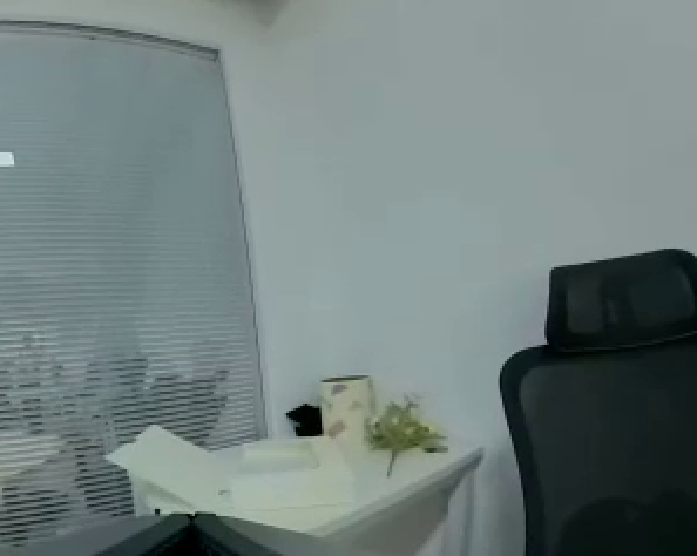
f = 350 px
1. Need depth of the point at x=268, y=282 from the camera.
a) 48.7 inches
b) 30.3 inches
a
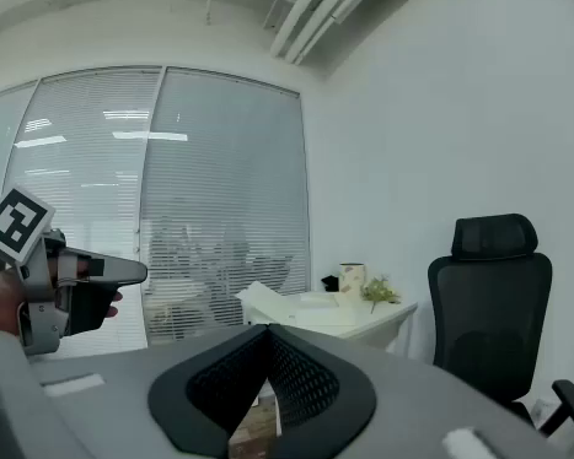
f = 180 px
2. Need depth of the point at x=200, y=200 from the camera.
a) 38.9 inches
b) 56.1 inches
a
